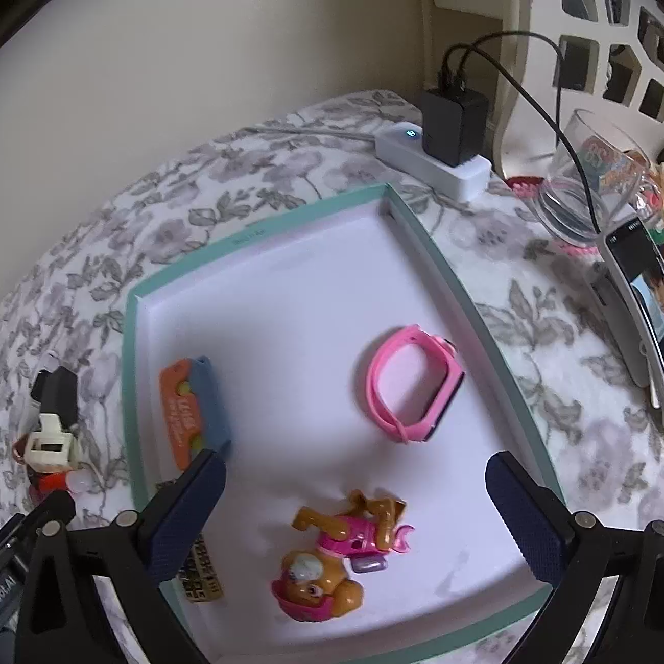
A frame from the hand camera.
If the orange-blue toy phone swapped spots with whatever lies at the centre of the frame, would the centre item head left or right? Left
Once the picture is given a quarter turn to the left, is the orange-blue toy phone positioned higher or lower than the pink watch? Lower
